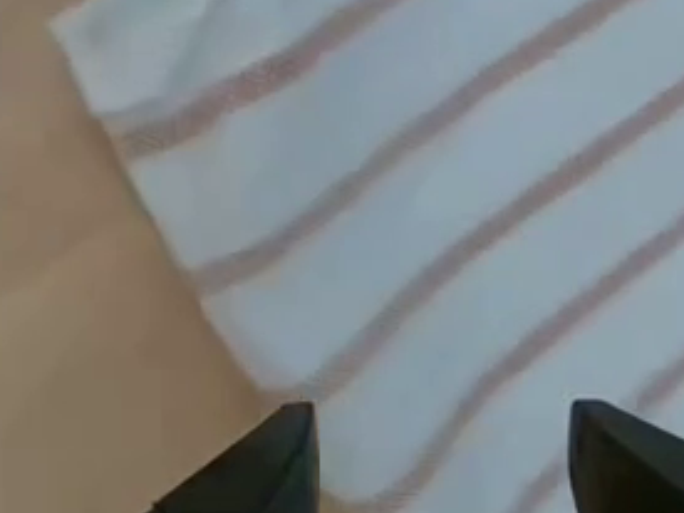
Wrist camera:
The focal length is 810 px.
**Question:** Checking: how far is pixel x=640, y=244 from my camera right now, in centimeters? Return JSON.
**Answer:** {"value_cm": 21.8}

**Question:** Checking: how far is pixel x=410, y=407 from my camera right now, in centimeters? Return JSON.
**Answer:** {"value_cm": 19.9}

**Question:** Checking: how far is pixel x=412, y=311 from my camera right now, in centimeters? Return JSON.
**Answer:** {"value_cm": 19.9}

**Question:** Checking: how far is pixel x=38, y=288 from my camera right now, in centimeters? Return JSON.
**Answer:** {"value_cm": 17.6}

